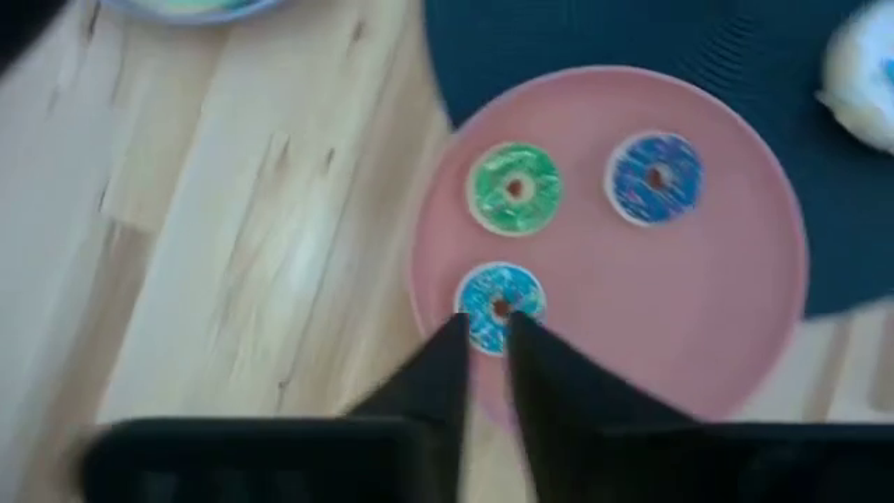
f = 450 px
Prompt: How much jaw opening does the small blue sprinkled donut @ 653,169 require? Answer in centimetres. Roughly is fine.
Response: 5 centimeters.

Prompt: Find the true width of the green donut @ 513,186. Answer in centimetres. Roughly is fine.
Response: 5 centimeters.

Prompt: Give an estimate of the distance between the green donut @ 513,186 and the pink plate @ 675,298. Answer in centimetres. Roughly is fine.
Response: 11 centimeters.

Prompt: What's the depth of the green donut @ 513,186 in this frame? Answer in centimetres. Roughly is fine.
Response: 23 centimeters.

